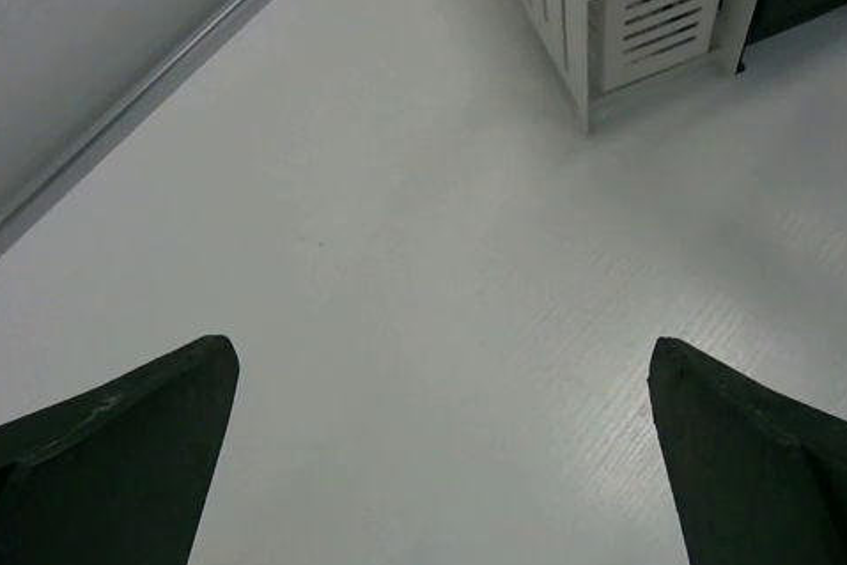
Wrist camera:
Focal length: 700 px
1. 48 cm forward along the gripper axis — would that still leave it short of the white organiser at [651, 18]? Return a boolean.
false
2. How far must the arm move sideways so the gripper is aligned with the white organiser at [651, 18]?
11.3 cm to the right, more or less.
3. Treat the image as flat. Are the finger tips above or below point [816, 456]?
The finger tips appear above point [816, 456] in the image.
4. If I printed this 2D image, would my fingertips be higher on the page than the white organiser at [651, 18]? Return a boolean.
False.
